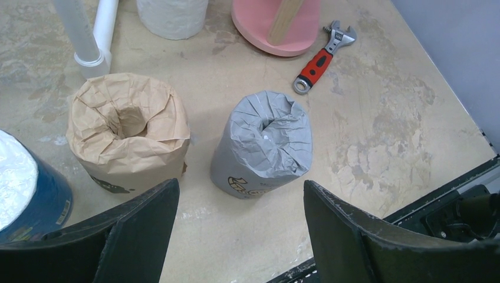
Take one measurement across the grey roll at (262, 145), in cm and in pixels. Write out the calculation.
Actual size ~ 10.1 cm
Edge pixels: (224, 130), (310, 166)
Size in the image = sqrt((310 - 224)**2 + (166 - 130)**2) = 93 px
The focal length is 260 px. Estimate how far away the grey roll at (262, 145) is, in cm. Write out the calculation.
Distance = focal length * actual size / size in the image = 260 * 10.1 / 93 = 28.2 cm
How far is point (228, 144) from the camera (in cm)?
27.3
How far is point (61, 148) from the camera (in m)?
0.315
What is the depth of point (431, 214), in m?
0.449
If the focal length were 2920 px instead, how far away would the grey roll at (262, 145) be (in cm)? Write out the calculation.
Distance = focal length * actual size / size in the image = 2920 * 10.1 / 93 = 317.1 cm
